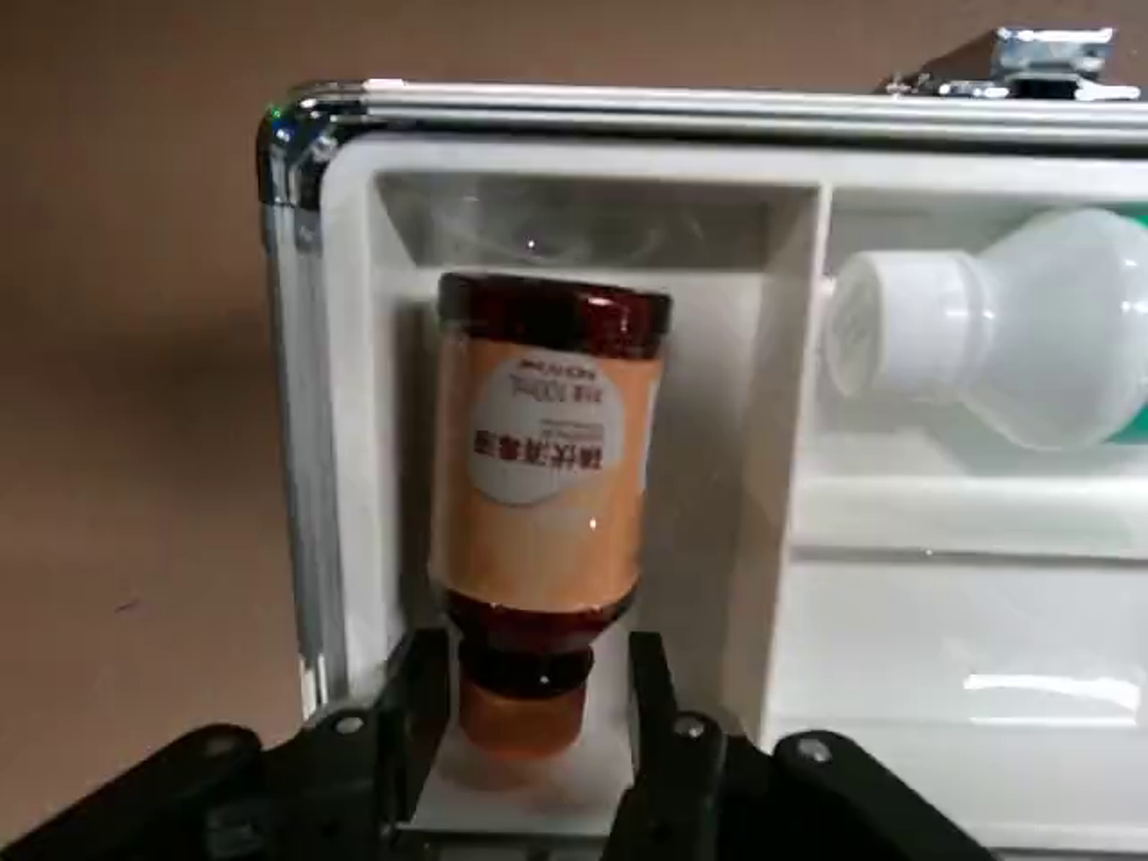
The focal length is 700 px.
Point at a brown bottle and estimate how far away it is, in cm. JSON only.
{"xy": [547, 363], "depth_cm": 11.0}
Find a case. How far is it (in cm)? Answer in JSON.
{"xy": [910, 583], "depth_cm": 17.3}
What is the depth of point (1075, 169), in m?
0.115
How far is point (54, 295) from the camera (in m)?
0.234
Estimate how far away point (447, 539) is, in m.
0.123
